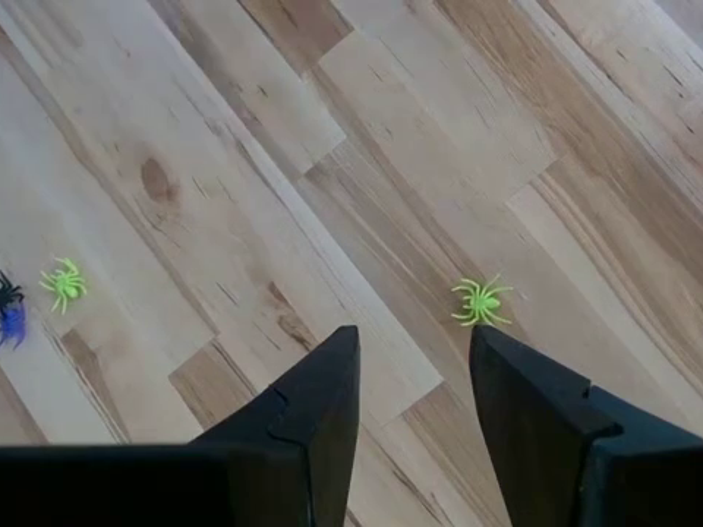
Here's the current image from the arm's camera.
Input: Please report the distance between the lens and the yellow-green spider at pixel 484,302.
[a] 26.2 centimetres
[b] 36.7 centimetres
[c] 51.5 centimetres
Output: a
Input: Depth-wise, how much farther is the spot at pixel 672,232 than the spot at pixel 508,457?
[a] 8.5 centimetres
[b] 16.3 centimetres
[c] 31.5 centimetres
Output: b
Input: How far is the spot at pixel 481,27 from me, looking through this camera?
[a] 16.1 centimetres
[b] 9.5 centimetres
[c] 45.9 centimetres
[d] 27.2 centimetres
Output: d
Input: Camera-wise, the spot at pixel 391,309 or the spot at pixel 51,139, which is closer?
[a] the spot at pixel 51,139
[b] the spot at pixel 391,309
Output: b
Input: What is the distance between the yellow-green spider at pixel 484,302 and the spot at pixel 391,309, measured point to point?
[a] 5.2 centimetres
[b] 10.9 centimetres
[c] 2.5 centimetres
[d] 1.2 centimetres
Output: a
